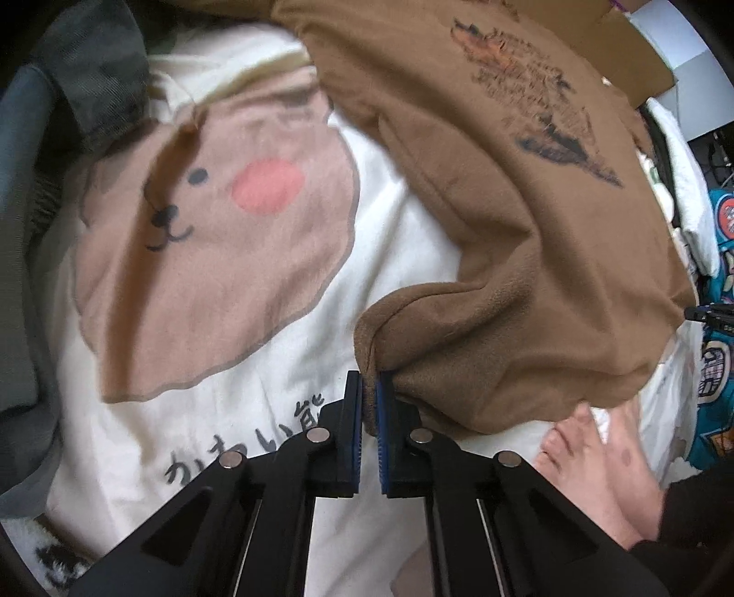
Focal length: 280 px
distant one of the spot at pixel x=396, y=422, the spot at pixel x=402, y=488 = spot at pixel x=396, y=422
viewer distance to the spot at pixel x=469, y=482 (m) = 0.058
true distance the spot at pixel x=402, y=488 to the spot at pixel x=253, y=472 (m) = 0.041
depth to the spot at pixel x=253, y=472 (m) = 0.063
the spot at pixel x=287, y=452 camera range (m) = 0.069
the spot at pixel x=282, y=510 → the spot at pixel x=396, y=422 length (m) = 0.049
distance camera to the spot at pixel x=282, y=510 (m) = 0.048
